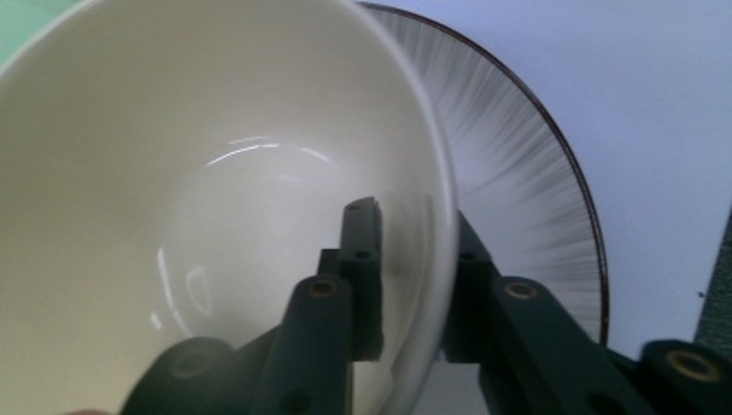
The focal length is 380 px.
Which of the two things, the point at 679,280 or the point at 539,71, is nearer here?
the point at 679,280

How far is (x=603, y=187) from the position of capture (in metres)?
0.129

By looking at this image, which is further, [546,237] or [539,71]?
[539,71]

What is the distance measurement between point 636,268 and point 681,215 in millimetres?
23

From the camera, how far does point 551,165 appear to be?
0.110m

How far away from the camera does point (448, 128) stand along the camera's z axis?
133 mm

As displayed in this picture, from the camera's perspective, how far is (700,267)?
11.9 centimetres

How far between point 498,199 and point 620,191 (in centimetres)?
4.4

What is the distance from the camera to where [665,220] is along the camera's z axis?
0.124m

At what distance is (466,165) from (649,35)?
8.2cm

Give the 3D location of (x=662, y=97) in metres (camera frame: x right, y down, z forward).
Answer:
(0.104, -0.038, 0.130)

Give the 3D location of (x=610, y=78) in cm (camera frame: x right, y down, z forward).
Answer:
(8.9, -4.6, 13.5)

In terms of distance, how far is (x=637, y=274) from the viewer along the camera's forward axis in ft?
0.402

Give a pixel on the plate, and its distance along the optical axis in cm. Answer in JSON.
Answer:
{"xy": [520, 173], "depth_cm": 11.9}

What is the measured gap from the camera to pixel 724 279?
11.7 centimetres

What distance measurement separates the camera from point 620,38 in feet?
0.447

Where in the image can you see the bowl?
(214,173)

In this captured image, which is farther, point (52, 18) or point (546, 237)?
point (52, 18)
